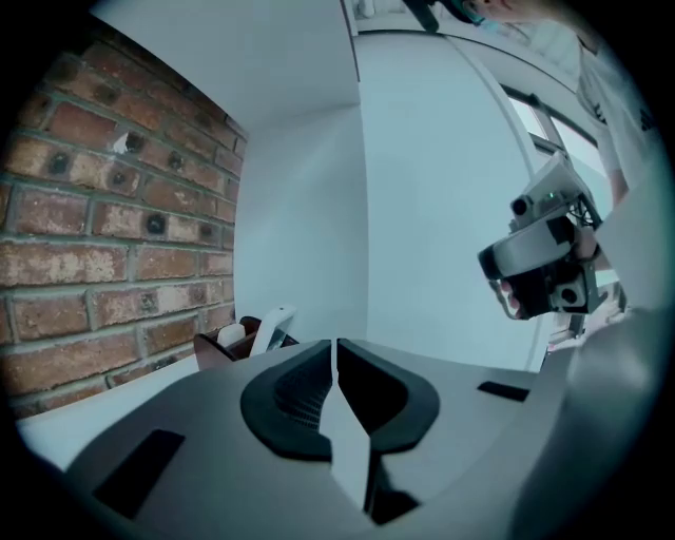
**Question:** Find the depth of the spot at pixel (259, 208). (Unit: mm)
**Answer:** Roughly 252 mm.

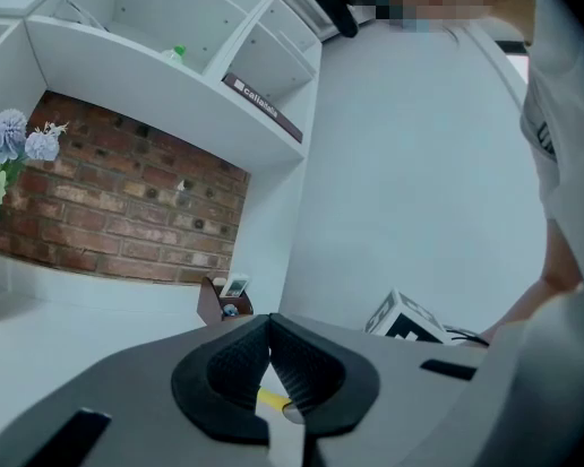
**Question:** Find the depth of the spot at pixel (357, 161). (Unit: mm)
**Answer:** Roughly 703 mm.

